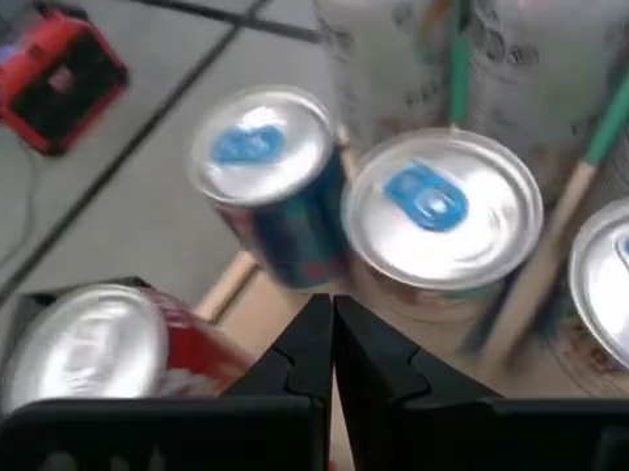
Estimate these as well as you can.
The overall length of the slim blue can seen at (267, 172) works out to 8.4 cm.
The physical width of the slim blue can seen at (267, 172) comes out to 4.5 cm.
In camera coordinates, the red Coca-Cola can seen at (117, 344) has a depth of 13.4 cm.
